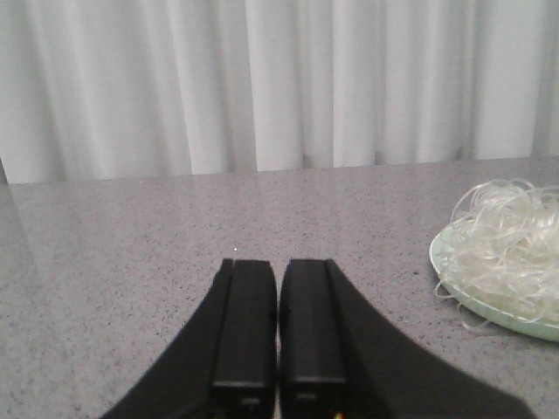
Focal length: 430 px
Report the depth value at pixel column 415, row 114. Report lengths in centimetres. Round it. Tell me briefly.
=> Depth: 70 cm.
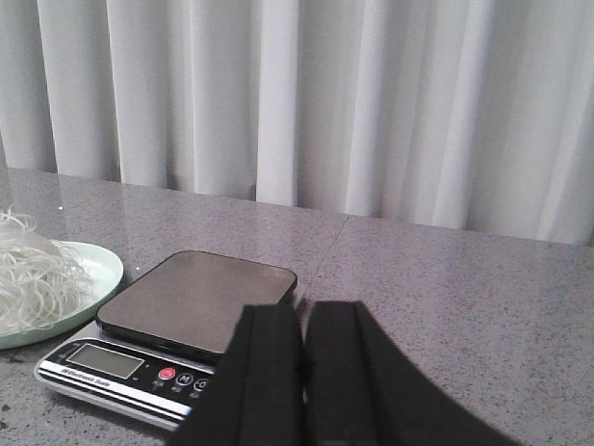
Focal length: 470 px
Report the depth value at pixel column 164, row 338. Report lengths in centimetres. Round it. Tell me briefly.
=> Depth: 36 cm.
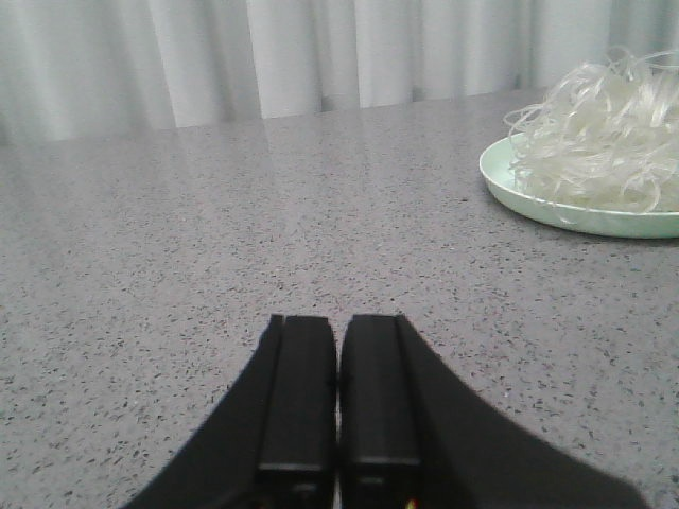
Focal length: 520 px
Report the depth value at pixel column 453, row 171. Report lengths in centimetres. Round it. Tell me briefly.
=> Depth: 43 cm.
